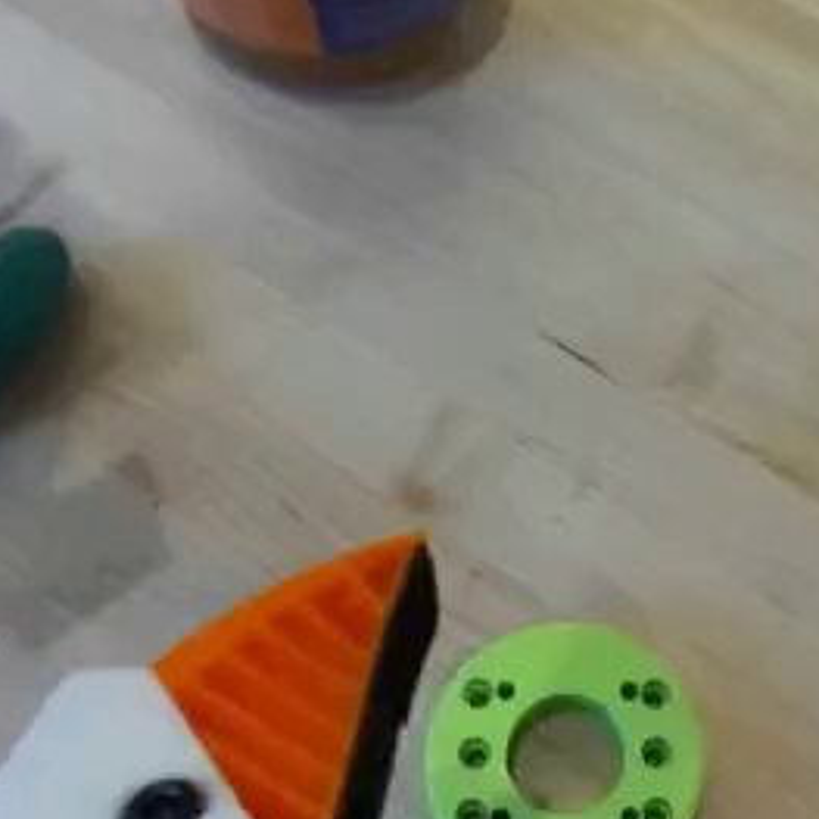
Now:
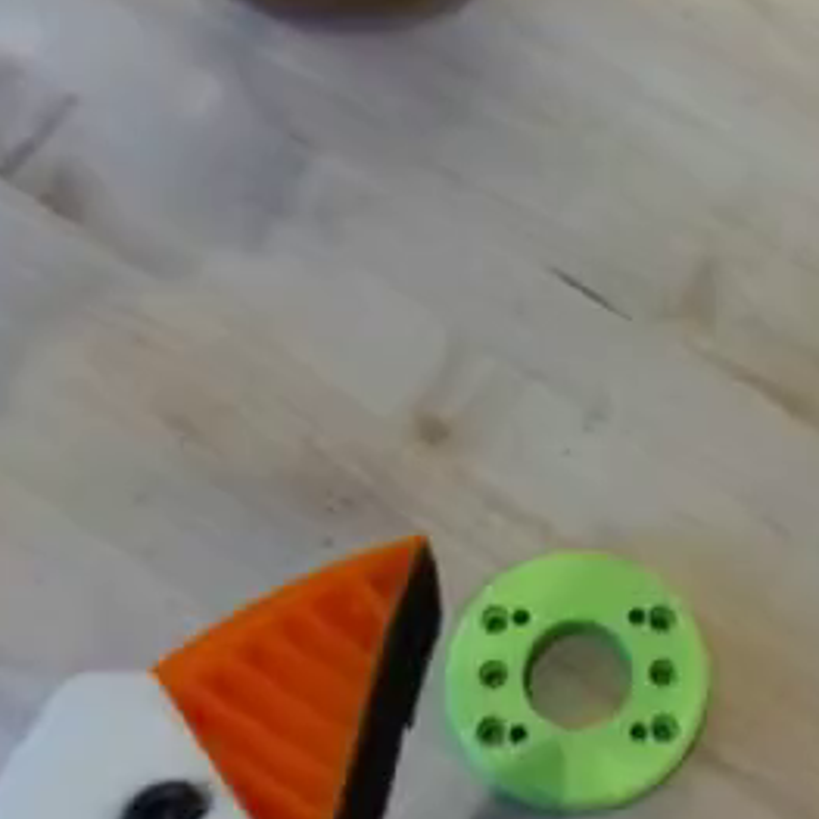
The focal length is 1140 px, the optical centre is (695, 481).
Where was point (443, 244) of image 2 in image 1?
[434, 310]
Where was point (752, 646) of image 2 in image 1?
[749, 724]
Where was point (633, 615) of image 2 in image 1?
[626, 689]
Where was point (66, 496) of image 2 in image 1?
[31, 561]
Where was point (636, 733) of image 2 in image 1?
[627, 818]
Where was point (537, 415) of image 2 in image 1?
[526, 483]
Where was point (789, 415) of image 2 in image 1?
[786, 485]
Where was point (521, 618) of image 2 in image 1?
[506, 692]
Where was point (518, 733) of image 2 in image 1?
[500, 818]
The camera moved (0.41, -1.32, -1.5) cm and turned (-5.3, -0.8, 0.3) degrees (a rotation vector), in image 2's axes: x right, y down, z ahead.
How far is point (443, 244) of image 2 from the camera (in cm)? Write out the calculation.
Match in image 1: (434, 310)
Lens distortion: small
Without the rotation = (434, 310) rotated by (5.3, 0.8, -0.3) degrees = (445, 202)
Shift in y = 202 - 244 = -42 px
Pixels from centre = 202 - 481 = -279 px
Depth = (focal length × move down - pixels from centre × move ahead) / shift = (1140 × (-1.32) - (-279) × (-1.5)) / (-42) = (-1504.8 - 418.5) / (-42) = -1923.3 / (-42) = 45.8 cm
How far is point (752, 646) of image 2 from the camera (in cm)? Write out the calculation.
Match in image 1: (749, 724)
Lens distortion: small
Without the rotation = (749, 724) rotated by (5.3, 0.8, -0.3) degrees = (765, 615)
Shift in y = 615 - 646 = -31 px
Pixels from centre = 615 - 481 = 134 px
Depth = (focal length × move down - pixels from centre × move ahead) / shift = (1140 × (-1.32) - 134 × (-1.5)) / (-31) = (-1504.8 - (-201)) / (-31) = -1303.8 / (-31) = 42.1 cm
